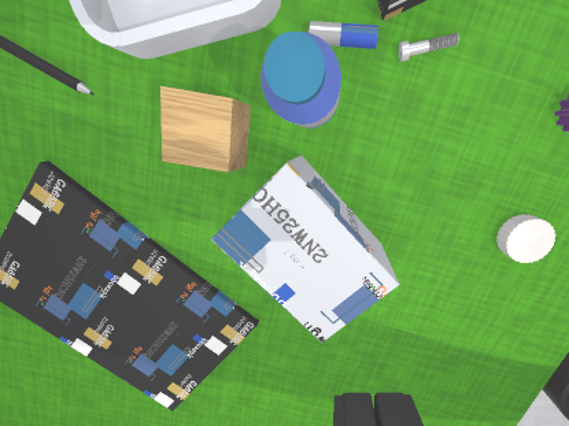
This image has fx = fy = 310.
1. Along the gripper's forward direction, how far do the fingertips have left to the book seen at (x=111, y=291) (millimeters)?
202 mm.
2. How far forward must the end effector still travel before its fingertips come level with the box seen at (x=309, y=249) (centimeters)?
11.6 cm.
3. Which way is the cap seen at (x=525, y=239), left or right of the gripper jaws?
Right.
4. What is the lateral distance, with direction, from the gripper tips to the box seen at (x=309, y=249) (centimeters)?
Left by 2.5 cm.
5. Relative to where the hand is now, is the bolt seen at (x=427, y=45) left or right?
Right.
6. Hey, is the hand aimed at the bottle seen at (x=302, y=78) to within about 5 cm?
No.
